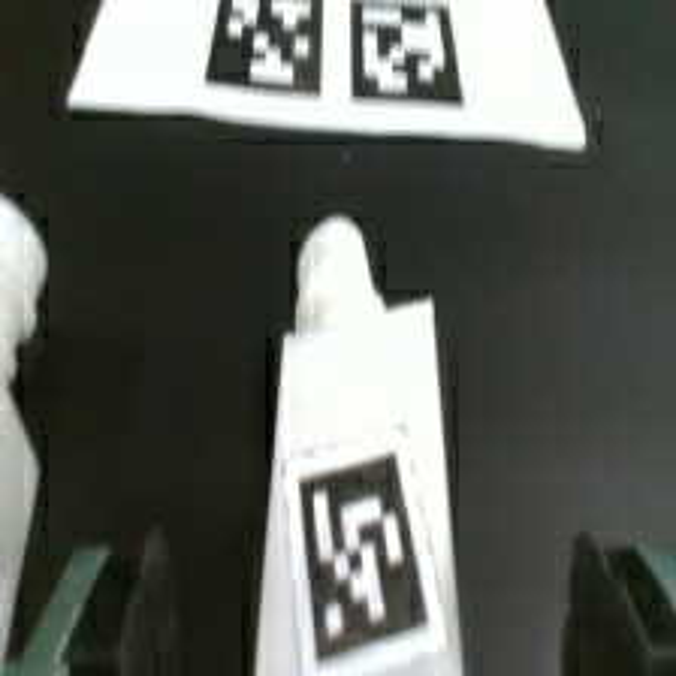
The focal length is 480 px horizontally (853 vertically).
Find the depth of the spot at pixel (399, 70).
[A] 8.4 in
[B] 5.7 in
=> [A] 8.4 in
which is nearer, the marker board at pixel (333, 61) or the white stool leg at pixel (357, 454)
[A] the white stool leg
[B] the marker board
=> [A] the white stool leg
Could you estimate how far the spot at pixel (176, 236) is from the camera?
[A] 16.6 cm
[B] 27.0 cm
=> [A] 16.6 cm
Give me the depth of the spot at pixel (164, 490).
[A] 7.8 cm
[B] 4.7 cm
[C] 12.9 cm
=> [C] 12.9 cm
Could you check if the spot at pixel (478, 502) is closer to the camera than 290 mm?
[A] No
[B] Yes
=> [B] Yes
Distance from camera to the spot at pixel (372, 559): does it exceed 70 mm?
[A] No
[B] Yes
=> [B] Yes
